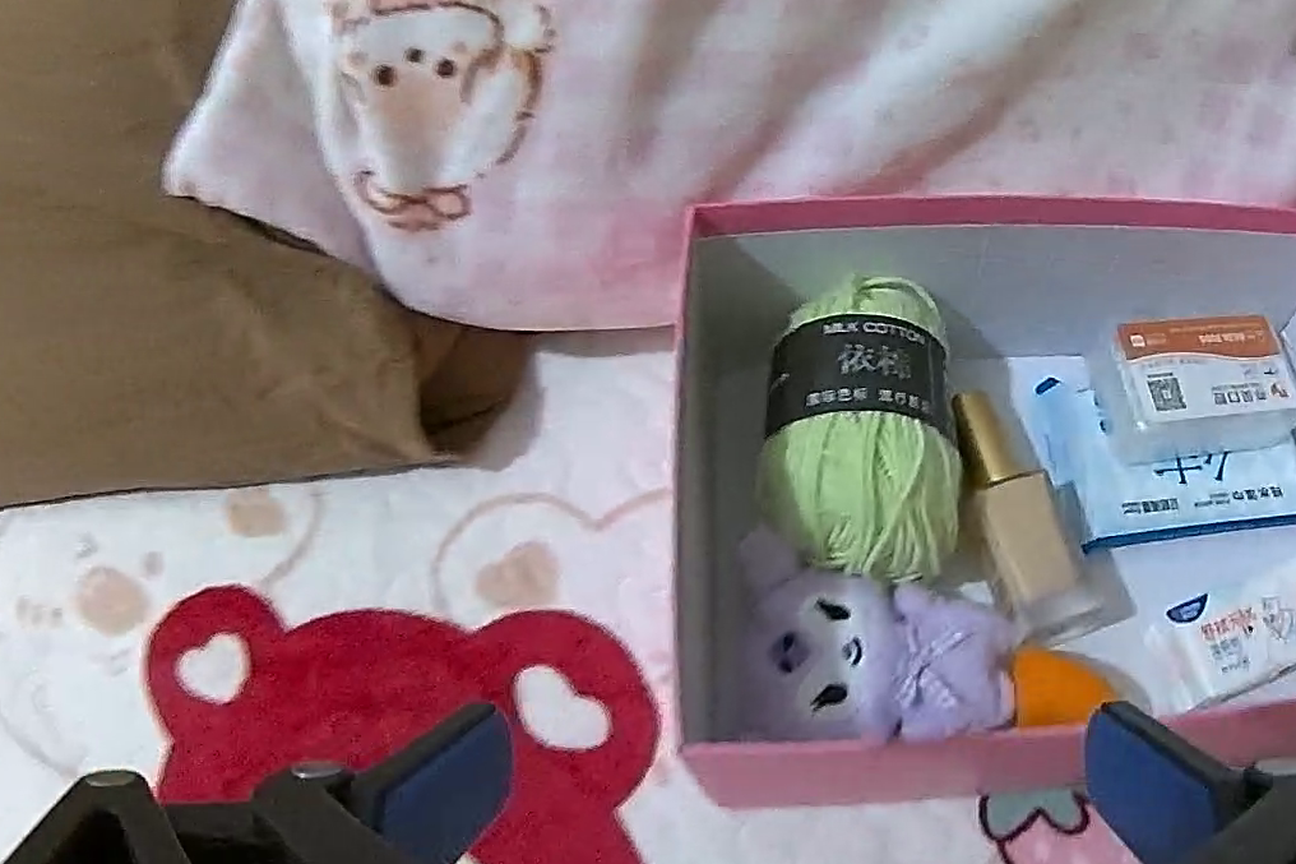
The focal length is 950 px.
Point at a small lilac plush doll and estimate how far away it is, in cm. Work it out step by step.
Position in the image: (846, 657)
Edges: (747, 634), (1016, 638)
Size in the image = √((1016 - 747)² + (638 - 634)²) = 269 px
True size ≈ 10.4 cm
Distance = focal length · true size / size in the image = 950 · 10.4 / 269 = 36.7 cm
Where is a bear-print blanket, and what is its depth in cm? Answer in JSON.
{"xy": [379, 640], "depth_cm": 38.0}
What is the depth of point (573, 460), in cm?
42.3
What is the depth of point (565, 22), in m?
0.305
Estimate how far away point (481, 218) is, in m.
0.349
